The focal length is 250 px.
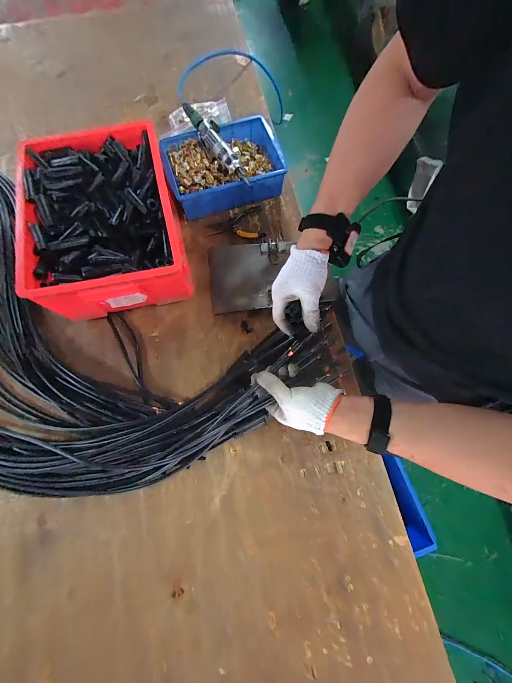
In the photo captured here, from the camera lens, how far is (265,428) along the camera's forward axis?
54.3 centimetres

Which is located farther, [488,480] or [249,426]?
[249,426]

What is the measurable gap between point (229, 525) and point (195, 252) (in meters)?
0.632

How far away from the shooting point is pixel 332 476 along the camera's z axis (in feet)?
1.713

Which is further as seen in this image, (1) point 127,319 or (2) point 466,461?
(1) point 127,319

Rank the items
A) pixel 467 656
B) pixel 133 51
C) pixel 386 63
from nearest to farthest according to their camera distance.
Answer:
pixel 386 63
pixel 133 51
pixel 467 656

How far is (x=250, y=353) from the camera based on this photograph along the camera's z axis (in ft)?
1.887

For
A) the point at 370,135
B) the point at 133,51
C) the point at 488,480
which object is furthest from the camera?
the point at 133,51

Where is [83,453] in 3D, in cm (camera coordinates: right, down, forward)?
(-35.2, 22.8, 50.8)

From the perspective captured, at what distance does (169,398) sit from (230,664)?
19.28 inches

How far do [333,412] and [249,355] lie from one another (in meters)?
0.256

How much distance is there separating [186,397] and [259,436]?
18.2cm

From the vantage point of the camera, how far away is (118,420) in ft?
1.726

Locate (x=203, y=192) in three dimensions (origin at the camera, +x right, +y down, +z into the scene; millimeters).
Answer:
(-129, -364, 609)

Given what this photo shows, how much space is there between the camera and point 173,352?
58.4 centimetres

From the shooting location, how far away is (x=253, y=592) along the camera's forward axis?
0.482 metres

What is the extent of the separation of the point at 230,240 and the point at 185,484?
58.4cm

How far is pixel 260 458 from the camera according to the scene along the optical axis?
52.7 centimetres

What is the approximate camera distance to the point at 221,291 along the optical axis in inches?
23.93

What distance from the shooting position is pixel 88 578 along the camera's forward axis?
531mm

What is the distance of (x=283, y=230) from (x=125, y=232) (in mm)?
390

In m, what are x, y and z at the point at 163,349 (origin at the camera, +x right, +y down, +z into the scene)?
(-0.218, 0.020, 0.585)
